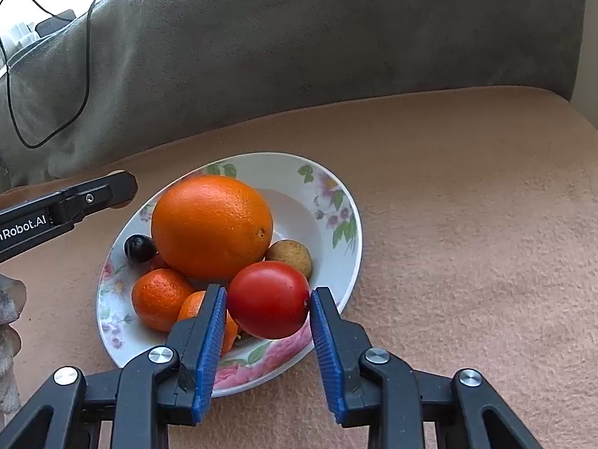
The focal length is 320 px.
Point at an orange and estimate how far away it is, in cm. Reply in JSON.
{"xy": [211, 227], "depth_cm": 16.4}
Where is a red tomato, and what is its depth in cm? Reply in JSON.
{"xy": [269, 295], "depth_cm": 11.3}
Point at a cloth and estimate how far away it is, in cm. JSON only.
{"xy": [404, 0], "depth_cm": 19.6}
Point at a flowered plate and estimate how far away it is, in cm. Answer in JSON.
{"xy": [312, 208], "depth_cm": 20.1}
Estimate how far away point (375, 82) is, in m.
0.26
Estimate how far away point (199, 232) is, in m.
0.17
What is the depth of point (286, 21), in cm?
22.5
